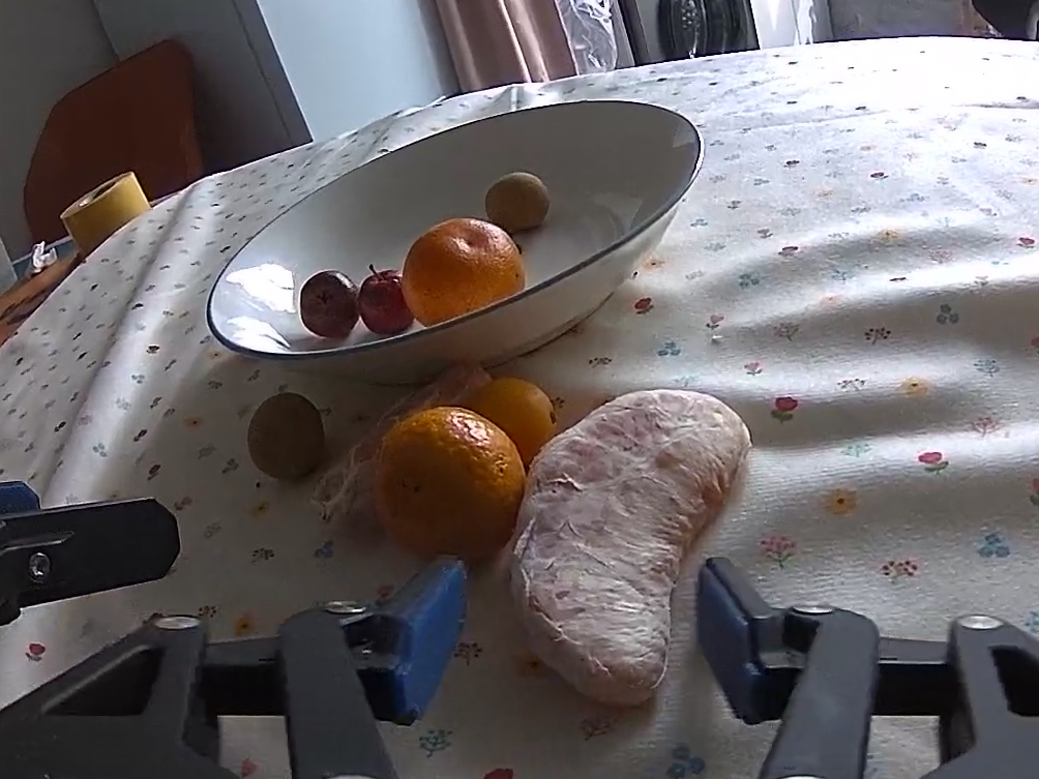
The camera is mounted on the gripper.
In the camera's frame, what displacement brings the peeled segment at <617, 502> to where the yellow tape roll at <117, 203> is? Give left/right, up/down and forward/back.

Left 41.3 centimeters / up 18.9 centimeters / forward 39.7 centimeters.

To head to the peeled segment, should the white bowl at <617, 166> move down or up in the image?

Down.

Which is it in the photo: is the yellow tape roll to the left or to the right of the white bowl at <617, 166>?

Left.

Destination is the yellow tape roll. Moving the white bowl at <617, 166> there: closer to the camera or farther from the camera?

Farther.

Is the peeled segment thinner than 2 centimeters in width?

No.

